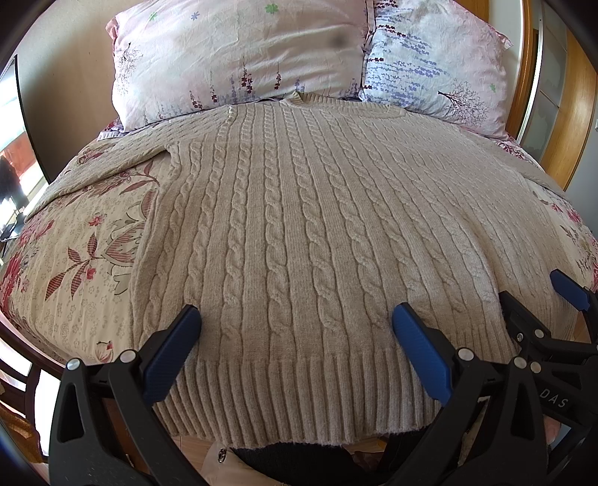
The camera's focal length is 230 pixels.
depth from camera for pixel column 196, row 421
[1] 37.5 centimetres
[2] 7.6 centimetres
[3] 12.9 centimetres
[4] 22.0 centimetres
[2]
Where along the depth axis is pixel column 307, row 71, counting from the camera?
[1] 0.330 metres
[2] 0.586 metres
[1]
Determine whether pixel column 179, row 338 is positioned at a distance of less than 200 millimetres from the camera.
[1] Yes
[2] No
[1]
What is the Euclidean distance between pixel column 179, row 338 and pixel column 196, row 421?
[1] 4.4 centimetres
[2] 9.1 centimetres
[1]
